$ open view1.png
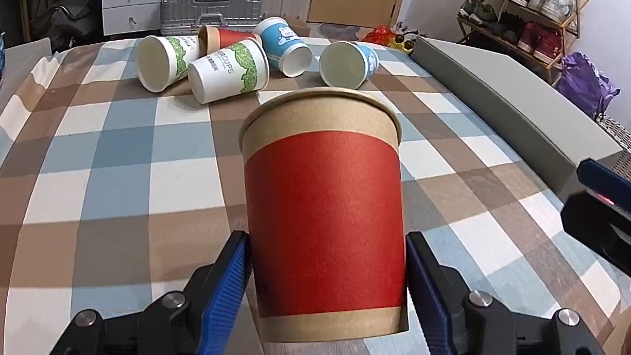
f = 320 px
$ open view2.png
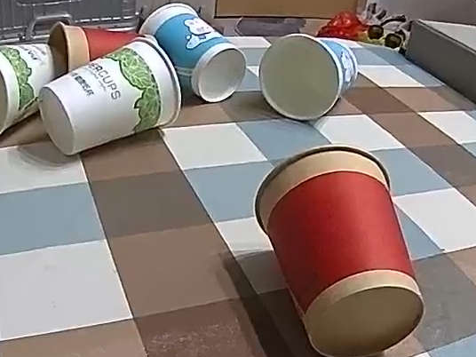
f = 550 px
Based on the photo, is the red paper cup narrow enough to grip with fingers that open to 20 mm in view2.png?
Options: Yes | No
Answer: No
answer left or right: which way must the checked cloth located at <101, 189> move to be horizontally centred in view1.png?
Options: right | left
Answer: right
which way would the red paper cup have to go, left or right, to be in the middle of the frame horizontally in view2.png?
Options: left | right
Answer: left
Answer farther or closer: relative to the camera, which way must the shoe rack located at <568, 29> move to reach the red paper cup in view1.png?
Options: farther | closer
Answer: closer
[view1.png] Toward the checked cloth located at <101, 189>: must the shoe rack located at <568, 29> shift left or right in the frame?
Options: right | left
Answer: left
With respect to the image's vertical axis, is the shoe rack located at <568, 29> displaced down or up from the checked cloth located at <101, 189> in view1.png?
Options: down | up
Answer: up
